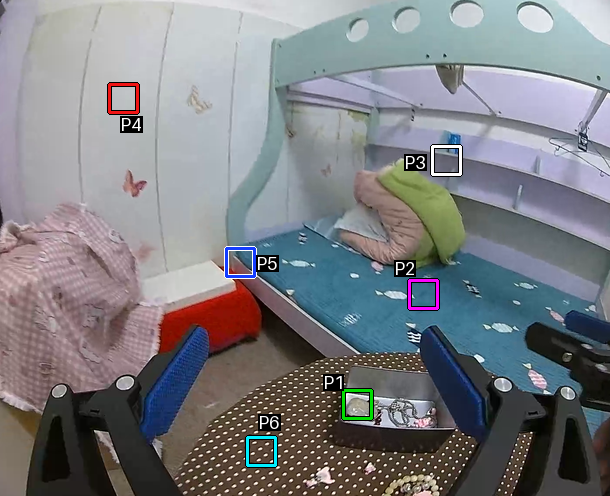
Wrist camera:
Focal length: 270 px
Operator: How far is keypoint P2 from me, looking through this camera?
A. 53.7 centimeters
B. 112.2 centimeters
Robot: B.
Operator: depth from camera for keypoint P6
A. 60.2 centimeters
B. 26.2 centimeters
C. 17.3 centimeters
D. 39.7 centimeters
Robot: B.
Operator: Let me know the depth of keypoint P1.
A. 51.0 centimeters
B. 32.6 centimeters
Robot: B.
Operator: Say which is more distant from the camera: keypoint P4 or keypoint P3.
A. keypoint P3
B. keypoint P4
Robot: A.
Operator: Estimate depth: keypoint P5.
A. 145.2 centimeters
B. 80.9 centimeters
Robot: A.
